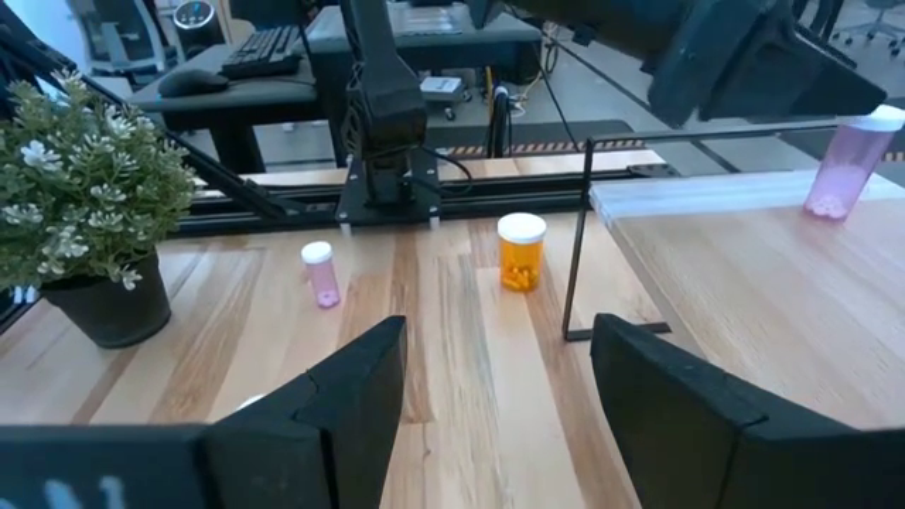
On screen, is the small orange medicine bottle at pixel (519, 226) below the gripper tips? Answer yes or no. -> no
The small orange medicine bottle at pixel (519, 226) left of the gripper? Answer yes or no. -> no
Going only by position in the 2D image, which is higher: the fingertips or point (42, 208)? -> point (42, 208)
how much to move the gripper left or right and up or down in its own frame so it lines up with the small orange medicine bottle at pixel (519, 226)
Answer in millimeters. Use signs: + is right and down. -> 46, 70
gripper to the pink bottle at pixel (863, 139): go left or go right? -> right
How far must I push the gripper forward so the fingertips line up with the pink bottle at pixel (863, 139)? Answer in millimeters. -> 150
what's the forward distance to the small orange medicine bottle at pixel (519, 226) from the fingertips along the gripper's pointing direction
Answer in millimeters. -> 317
